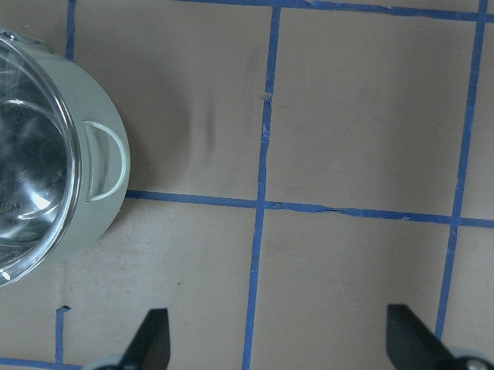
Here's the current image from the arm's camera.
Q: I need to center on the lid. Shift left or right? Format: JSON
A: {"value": "left"}
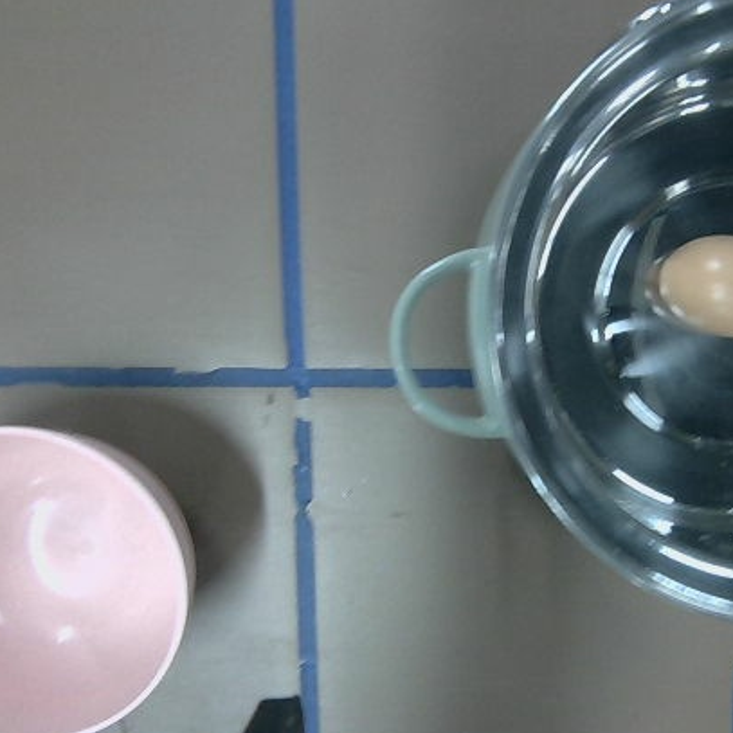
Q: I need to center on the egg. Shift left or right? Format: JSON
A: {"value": "right"}
